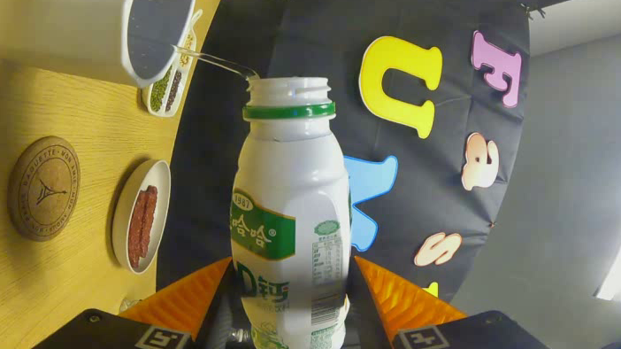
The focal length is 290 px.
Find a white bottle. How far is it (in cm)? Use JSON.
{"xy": [292, 239], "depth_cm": 10.3}
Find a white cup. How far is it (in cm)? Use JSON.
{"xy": [88, 9], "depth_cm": 6.9}
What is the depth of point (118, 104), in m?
0.313
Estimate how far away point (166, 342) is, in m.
0.060
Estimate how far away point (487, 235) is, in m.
1.028
